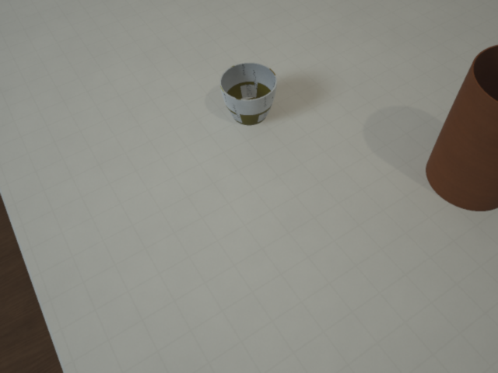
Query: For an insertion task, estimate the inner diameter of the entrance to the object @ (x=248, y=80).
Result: Approx. 5 centimeters.
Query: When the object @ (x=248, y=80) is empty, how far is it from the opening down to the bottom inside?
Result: Approx. 3 centimeters.
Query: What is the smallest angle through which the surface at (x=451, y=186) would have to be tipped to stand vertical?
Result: Approx. 2 degrees.
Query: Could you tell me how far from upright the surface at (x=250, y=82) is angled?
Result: Approx. 13 degrees.
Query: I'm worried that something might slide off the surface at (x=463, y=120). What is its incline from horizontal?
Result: Approx. 90 degrees.
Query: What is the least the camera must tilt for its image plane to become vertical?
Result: Approx. 54 degrees.
